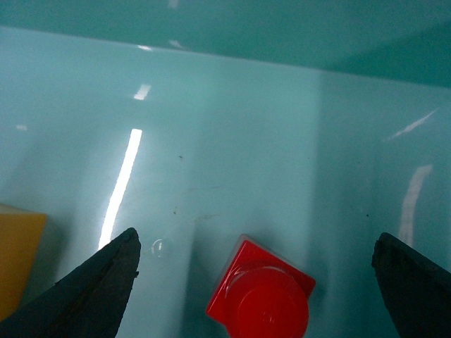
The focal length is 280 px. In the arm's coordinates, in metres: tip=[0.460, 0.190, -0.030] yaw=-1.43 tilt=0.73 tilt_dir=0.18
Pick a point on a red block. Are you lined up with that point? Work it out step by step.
Red block: at (261, 299)
Spot straight below the gripper: (252, 239)
Gap right in the picture ≈ 0.002 m
Gap up in the picture ≈ -0.017 m
Picture right, in the arm's axes = (cos(yaw), sin(yaw)) = (cos(-1.43), sin(-1.43)) = (0.140, -0.990)
Picture up, in the arm's axes = (-sin(yaw), cos(yaw)) = (0.990, 0.140)
Move = gap right × picture right + gap up × picture up = 0.002 × (0.140, -0.990) + (-0.017) × (0.990, 0.140) = (-0.017, -0.004) m
New position = tip + move = (0.460, 0.190) + (-0.017, -0.004) = (0.443, 0.186) m
Length of the move = √((-0.017)² + (-0.004)²) = 0.017 m
Lined up (within 0.02 m)? 0.017 < 0.02, so yes
